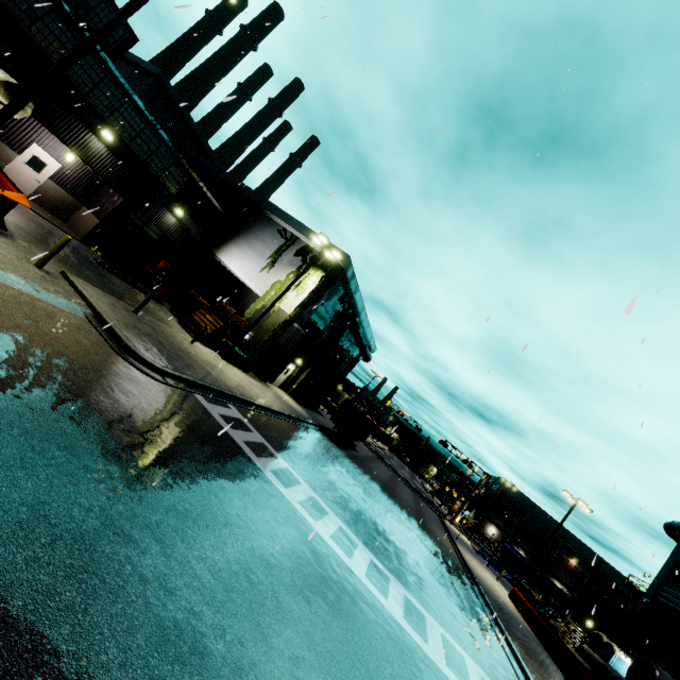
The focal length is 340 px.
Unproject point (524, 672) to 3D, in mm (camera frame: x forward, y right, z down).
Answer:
(12961, 7027, 12657)

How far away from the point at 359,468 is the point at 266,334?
14.0 m

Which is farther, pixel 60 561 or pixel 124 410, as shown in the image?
pixel 124 410

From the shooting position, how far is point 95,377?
25.3ft

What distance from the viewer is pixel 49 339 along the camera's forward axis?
7.64 metres

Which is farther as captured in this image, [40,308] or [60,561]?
[40,308]

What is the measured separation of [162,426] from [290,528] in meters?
4.12

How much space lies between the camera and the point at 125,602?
12.7 ft

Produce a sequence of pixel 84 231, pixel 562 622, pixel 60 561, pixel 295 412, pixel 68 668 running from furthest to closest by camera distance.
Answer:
pixel 562 622 → pixel 295 412 → pixel 84 231 → pixel 60 561 → pixel 68 668

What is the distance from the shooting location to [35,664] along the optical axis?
9.36 feet

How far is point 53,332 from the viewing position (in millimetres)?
8086

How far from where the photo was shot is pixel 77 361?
304 inches

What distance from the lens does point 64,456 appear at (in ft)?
16.5

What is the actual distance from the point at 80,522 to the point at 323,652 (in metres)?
4.40

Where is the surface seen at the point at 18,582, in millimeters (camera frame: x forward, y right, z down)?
(3254, -3076, 2323)

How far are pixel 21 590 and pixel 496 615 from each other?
70.9 feet

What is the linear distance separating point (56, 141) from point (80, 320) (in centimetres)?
1458

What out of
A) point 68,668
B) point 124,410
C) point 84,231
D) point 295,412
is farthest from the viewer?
point 295,412

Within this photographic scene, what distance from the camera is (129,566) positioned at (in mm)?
4293

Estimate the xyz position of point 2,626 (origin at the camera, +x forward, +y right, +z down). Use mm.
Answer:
(2900, -2878, 2443)

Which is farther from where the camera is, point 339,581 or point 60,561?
point 339,581

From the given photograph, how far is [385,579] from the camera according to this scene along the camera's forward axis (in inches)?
423

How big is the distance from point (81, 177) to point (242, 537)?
73.9 ft
